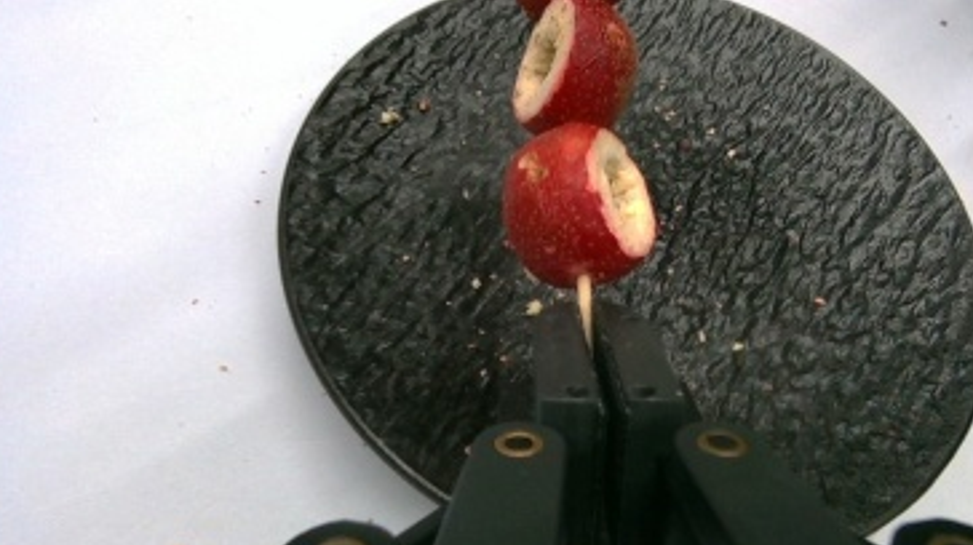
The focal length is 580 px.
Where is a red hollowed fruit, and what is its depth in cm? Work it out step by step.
Position in the image: (578, 217)
Endpoints: (550, 132), (601, 284)
Size in the image = √((601 − 550)² + (284 − 132)²) = 160 px
True size ≈ 2.6 cm
Distance = focal length × true size ÷ size in the image = 580 × 2.6 ÷ 160 = 9.4 cm
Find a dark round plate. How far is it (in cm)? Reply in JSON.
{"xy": [808, 287], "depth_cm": 17.9}
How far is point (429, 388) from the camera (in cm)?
14.5
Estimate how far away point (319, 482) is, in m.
0.15
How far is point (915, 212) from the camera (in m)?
0.19
